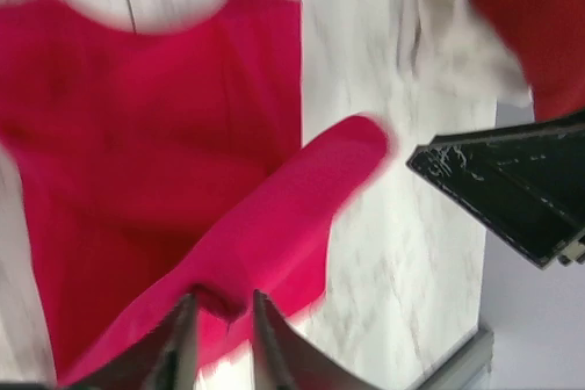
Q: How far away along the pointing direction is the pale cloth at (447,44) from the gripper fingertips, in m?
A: 0.341 m
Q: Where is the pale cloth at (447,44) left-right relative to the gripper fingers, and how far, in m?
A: 0.213 m right
